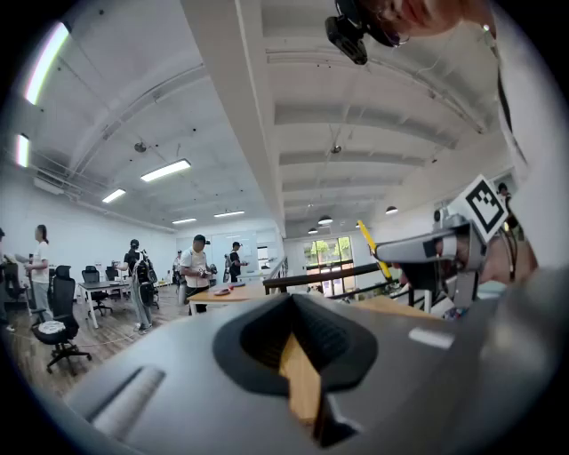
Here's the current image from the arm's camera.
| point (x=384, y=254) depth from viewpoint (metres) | 0.16 |
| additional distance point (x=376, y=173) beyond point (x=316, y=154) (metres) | 1.18 |
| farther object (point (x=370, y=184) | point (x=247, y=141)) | point (x=370, y=184) |
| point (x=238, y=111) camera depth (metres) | 0.71 |
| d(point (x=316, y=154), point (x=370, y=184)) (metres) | 3.01 |
